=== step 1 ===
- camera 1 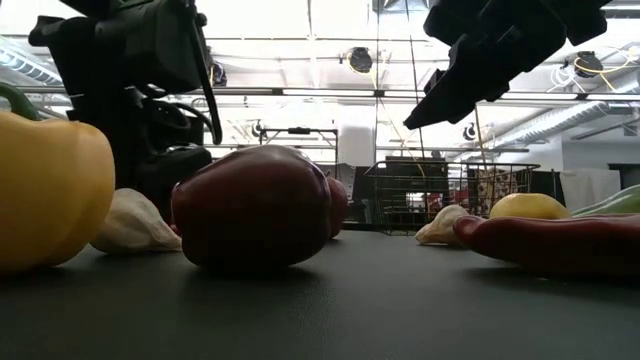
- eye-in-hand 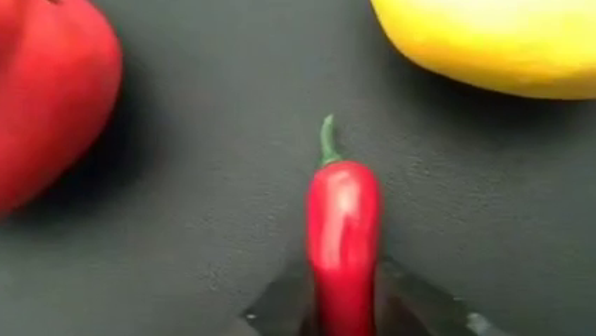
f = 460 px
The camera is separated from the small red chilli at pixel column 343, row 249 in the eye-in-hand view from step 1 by 9cm.
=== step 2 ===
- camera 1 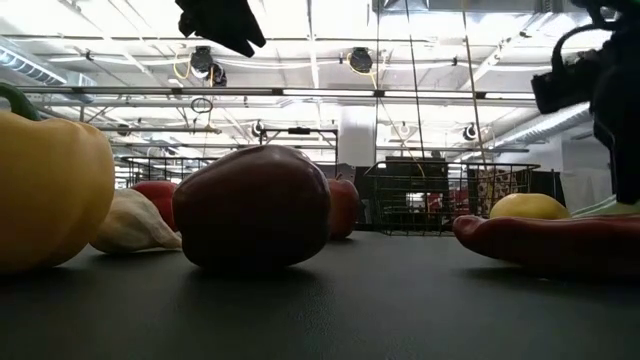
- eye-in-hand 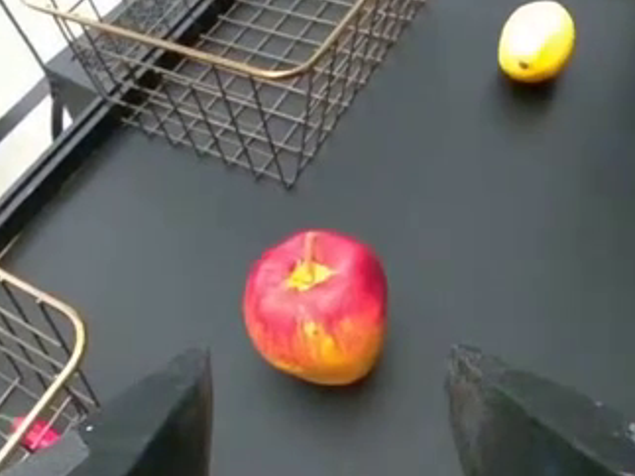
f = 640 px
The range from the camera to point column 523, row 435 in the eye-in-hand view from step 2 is 8cm.
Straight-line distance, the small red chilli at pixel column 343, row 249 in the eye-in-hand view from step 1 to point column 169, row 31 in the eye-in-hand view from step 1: 7cm.
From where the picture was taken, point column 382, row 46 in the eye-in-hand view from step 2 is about 54cm away.
